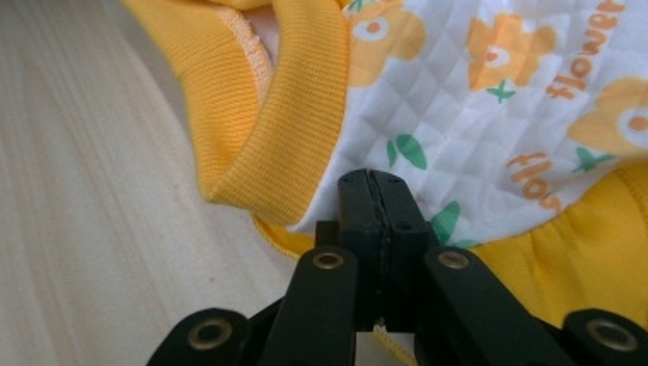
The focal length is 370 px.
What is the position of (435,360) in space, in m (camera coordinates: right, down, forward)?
(0.021, 0.033, 0.068)

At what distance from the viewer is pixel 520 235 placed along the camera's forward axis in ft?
0.31

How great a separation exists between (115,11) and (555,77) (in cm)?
17.5

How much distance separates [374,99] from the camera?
0.09 meters

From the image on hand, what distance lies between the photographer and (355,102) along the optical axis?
3.67 inches

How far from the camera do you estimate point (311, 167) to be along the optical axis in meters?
0.09

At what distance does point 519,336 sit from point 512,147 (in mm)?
59

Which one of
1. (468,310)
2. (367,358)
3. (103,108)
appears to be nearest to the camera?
(468,310)

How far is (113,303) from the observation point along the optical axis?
0.12 m

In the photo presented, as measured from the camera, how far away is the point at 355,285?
0.207 ft

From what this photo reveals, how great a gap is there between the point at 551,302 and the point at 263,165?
0.08 meters

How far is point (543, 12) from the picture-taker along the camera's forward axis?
102mm

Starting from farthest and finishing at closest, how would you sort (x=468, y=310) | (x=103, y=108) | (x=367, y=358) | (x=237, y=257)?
(x=103, y=108) → (x=237, y=257) → (x=367, y=358) → (x=468, y=310)

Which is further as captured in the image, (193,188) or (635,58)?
(193,188)

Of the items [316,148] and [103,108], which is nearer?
[316,148]

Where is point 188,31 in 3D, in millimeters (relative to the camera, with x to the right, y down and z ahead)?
(-38, -43, 105)

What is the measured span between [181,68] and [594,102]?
4.26 inches

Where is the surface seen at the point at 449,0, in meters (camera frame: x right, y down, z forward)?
(0.034, -0.050, 0.098)

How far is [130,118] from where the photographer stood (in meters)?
0.14

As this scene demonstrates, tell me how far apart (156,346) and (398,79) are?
107 mm

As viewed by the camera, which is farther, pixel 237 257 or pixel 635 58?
pixel 237 257

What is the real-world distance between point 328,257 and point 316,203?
0.081ft

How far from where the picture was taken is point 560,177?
0.09 meters
